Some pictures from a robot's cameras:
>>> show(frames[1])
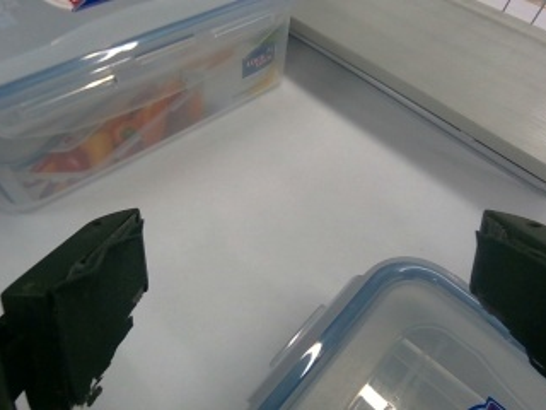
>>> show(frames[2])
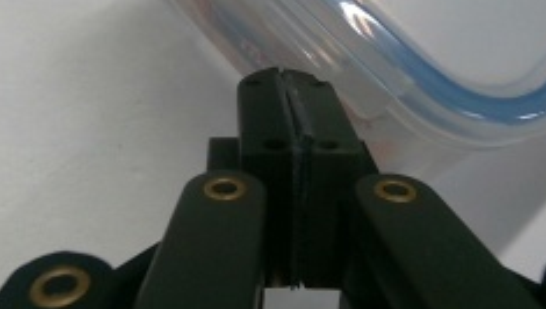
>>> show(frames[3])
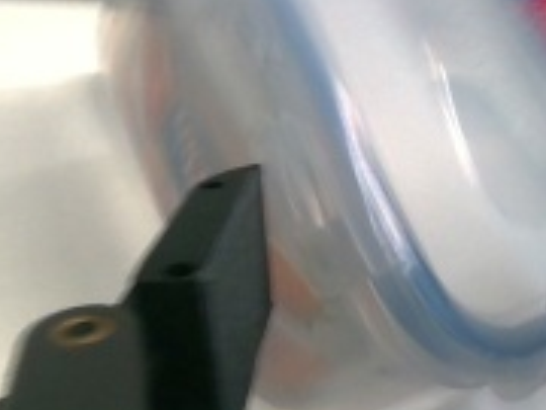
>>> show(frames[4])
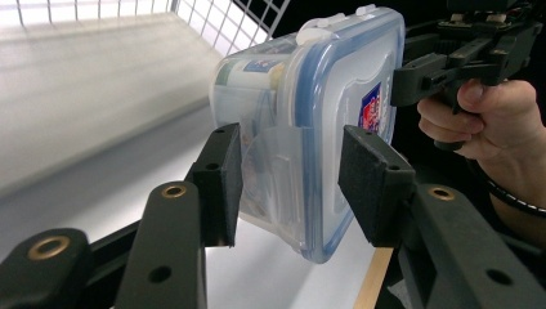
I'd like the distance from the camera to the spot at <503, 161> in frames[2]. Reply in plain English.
Somewhere near 0.158m.

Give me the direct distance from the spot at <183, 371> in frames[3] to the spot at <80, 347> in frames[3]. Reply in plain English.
That's roughly 0.014m.

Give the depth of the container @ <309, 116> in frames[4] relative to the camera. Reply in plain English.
It's roughly 0.098m from the lens.

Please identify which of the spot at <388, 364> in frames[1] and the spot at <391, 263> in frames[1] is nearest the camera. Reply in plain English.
The spot at <388, 364> in frames[1] is closer.

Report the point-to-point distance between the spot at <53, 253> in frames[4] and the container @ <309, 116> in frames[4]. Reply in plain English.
About 0.078m apart.

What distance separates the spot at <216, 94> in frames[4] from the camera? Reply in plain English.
0.129m.

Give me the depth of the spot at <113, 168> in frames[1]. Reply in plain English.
The spot at <113, 168> in frames[1] sits about 0.203m away.

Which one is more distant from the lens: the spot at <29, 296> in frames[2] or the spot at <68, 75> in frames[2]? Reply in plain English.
The spot at <68, 75> in frames[2] sits farther back.

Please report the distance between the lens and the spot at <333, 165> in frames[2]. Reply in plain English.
Its depth is about 0.085m.

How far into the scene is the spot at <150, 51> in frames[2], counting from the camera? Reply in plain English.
The camera is 0.157m from the spot at <150, 51> in frames[2].

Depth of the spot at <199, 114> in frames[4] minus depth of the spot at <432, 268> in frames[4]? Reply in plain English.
0.256m behind.

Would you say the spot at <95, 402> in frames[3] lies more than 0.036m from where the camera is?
yes

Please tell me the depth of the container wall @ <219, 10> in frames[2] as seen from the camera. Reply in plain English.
Estimated at 0.141m.

